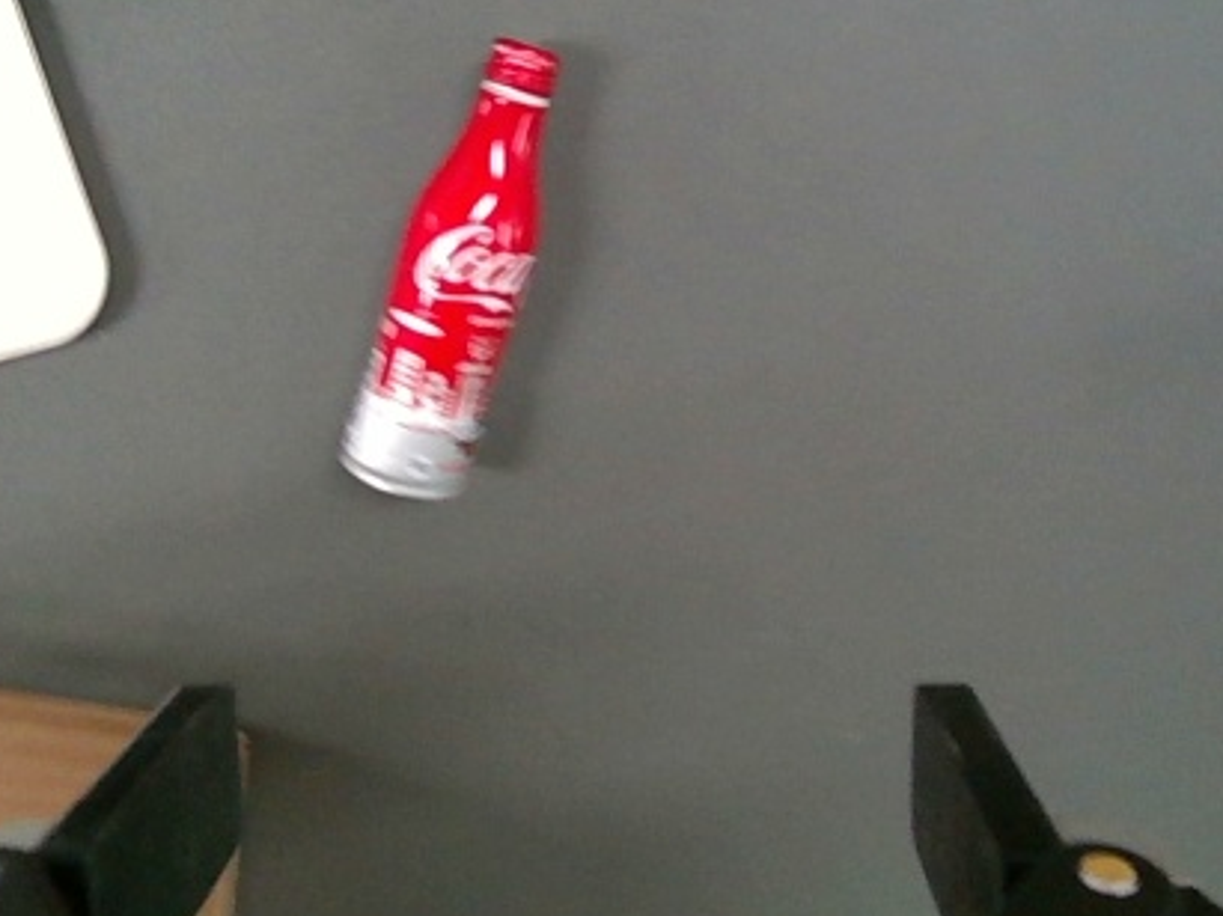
### Looking at the bottle, how wide is it in cm?
4.9 centimeters

### If I'm looking through this camera, how far away is the bottle in cm?
44.0 centimeters

